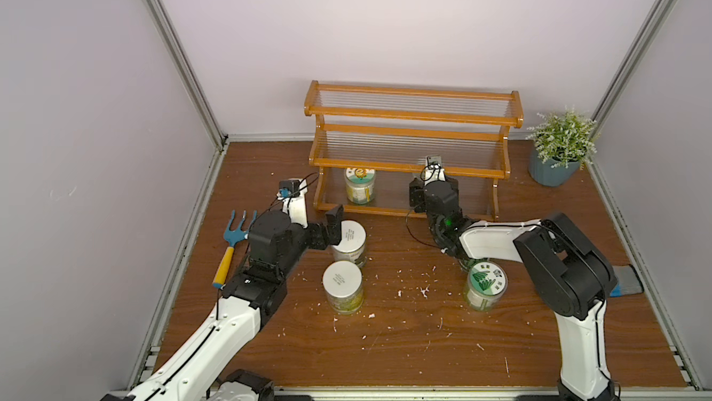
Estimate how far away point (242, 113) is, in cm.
120.3
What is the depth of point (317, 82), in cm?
95.0
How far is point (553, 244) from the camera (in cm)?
60.4
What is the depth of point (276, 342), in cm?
84.4
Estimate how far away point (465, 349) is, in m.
0.833
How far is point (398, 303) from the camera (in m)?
0.898
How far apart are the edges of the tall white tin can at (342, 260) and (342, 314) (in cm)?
12.0
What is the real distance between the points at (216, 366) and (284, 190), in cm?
29.3
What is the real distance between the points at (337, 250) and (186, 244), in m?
0.467
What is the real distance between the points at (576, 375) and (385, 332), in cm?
38.3
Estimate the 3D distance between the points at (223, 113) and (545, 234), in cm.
98.9
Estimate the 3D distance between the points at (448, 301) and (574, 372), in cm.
31.5
